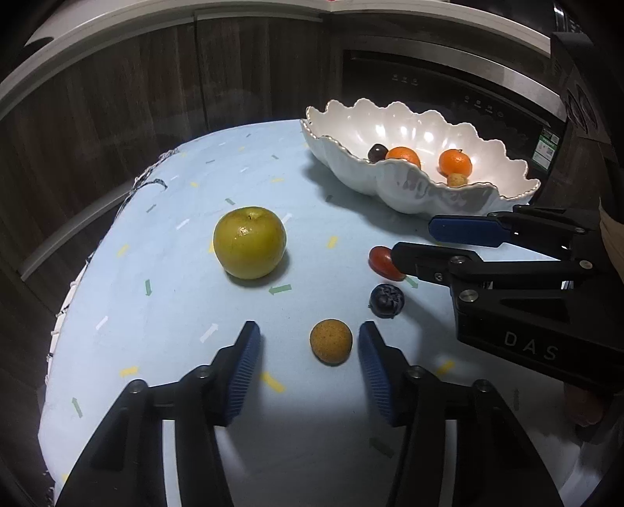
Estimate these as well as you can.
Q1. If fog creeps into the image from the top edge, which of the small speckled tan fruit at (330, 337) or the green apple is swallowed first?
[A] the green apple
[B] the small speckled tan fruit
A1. A

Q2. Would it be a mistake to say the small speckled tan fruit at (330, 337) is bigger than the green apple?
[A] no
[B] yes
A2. B

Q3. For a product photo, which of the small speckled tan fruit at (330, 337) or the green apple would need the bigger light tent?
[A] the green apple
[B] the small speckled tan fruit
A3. A

